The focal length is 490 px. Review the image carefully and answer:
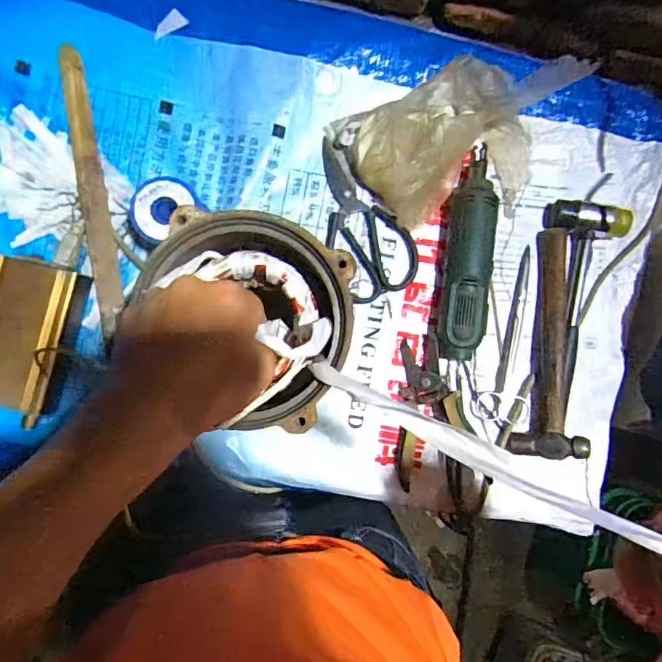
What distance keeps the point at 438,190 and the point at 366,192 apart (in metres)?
0.077

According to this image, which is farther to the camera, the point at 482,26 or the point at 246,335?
the point at 482,26

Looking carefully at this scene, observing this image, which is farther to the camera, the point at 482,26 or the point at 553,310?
the point at 482,26

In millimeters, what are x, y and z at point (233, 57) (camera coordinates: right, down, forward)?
(-100, -285, 523)

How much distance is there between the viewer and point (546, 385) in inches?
19.69

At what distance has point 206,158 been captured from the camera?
0.527 m

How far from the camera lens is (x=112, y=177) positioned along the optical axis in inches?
20.36

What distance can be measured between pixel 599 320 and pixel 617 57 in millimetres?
425

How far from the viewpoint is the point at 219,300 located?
281mm

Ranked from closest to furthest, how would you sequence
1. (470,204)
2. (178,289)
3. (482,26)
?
1. (178,289)
2. (470,204)
3. (482,26)

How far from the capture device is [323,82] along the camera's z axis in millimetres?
527

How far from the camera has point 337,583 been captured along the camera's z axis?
1.199 ft

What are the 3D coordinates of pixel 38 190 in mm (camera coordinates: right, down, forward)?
(-299, -143, 517)

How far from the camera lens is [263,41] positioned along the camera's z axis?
1.753ft

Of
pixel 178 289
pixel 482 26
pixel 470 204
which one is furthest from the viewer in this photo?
pixel 482 26

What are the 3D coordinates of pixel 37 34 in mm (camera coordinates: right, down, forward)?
(-287, -290, 500)

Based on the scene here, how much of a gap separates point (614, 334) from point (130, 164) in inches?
21.64

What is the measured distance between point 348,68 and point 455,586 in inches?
21.17

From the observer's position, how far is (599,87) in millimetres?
545

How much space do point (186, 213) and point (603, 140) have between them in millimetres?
461

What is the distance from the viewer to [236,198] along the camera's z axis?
526 mm

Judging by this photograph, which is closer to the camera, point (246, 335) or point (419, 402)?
point (246, 335)

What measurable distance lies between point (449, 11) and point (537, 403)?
0.552 m
